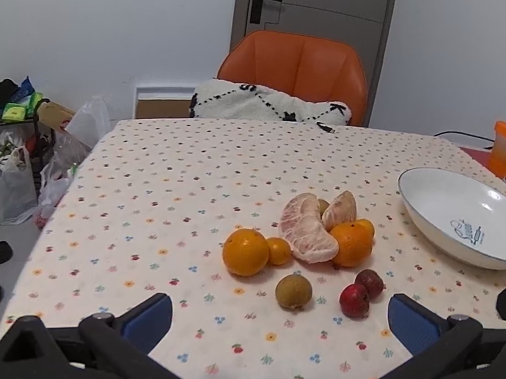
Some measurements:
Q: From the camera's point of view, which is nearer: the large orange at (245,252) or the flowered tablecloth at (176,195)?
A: the large orange
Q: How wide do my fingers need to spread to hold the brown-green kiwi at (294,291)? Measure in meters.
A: 0.027 m
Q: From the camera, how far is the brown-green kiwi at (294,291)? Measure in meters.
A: 0.240 m
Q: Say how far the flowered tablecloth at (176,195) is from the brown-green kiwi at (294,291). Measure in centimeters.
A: 18.8 cm
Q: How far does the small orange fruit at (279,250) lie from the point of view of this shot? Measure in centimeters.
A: 28.0 cm
